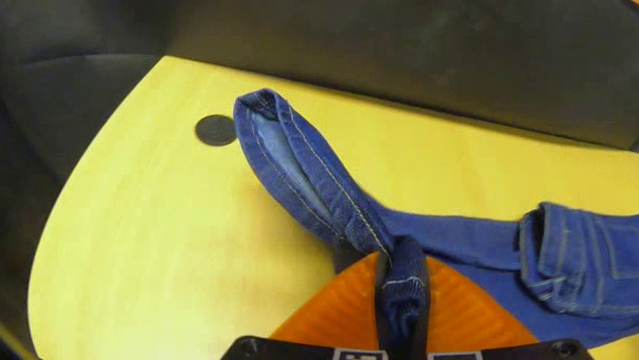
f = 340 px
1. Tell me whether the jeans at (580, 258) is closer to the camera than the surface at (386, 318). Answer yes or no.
No.
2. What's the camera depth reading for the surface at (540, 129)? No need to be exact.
Maybe 51 centimetres.
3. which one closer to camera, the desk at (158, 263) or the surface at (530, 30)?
I'd say the desk at (158, 263).
